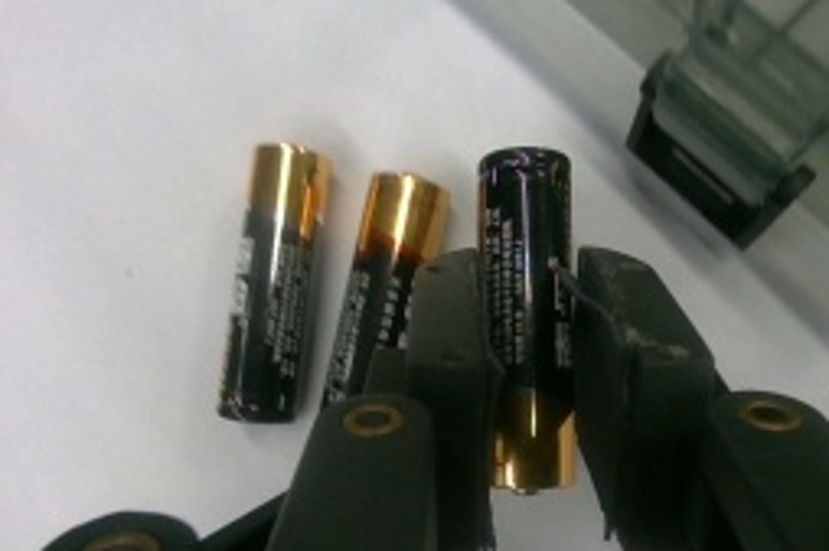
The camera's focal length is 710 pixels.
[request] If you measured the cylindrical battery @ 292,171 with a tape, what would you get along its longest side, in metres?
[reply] 0.048 metres
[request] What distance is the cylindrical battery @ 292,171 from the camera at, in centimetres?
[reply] 12.3 centimetres
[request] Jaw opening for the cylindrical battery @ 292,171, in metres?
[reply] 0.013 metres
